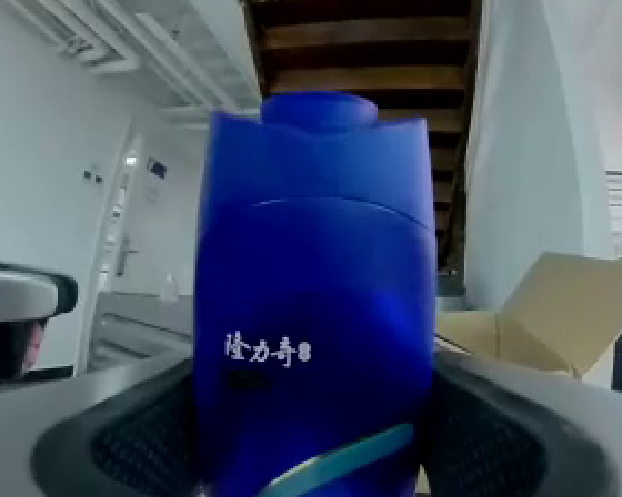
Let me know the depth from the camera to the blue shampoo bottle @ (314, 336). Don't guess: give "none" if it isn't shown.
0.06 metres.
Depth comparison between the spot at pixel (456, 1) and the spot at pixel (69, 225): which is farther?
The spot at pixel (69, 225).
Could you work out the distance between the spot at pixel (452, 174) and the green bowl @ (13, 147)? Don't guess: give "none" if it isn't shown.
none
